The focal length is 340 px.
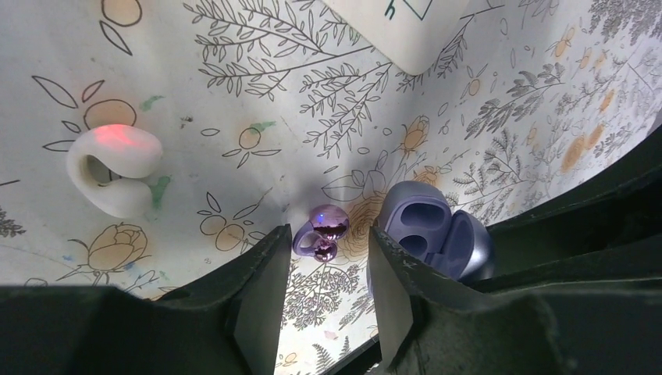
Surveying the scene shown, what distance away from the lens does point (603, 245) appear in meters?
0.139

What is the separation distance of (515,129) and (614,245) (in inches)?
4.64

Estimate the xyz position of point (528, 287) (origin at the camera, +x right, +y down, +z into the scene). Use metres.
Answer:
(0.069, 0.034, 0.118)

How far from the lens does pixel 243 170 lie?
0.415 feet

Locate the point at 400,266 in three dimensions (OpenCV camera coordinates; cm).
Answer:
(1.9, 2.2, 9.6)

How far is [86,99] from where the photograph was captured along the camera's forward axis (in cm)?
9.0

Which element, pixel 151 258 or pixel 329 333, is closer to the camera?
pixel 151 258

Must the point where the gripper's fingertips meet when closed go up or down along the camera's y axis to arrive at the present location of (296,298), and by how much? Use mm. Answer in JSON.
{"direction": "down", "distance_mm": 38}

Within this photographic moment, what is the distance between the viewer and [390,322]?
8.9 centimetres

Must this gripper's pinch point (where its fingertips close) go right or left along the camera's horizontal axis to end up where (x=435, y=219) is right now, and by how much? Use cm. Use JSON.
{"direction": "right", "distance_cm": 4.6}

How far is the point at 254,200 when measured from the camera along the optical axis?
0.444 ft

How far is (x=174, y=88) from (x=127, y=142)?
22mm

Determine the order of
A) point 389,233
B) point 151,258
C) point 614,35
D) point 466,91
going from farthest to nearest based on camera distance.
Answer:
1. point 614,35
2. point 466,91
3. point 389,233
4. point 151,258

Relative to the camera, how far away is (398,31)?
139 mm

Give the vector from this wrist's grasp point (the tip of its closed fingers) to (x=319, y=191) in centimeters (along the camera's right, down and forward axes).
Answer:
(-0.4, -1.8, 0.4)

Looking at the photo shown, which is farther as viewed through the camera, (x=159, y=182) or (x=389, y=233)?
(x=389, y=233)

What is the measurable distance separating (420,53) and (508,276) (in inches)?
3.97

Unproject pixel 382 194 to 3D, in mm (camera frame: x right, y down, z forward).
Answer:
(27, 2, 180)

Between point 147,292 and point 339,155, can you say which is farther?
point 339,155

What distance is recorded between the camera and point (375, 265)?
0.122 metres

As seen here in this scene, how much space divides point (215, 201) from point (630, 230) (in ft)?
0.541

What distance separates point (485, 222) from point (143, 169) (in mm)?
256

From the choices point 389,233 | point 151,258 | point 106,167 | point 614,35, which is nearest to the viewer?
point 106,167

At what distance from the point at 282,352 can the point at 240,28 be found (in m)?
0.167

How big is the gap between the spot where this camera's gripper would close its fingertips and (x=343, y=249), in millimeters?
36

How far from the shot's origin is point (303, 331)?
193mm

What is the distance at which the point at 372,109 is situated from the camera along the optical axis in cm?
15.0
